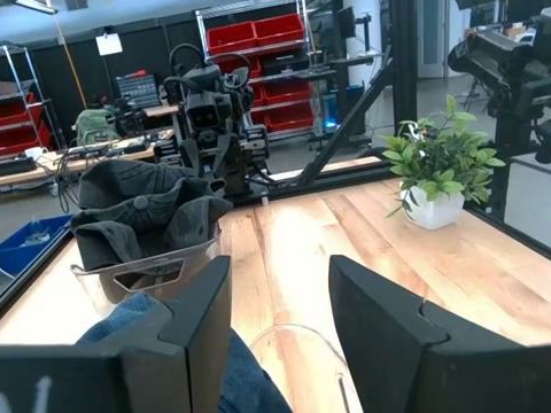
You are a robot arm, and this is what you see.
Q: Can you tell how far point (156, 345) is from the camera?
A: 0.06 metres.
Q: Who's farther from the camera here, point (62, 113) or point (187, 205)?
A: Point (62, 113).
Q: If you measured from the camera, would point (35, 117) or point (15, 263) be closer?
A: Point (15, 263).
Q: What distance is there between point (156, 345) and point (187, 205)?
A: 0.41 metres.
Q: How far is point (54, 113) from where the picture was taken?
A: 4.30 metres.
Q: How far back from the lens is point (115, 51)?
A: 4.30 metres.
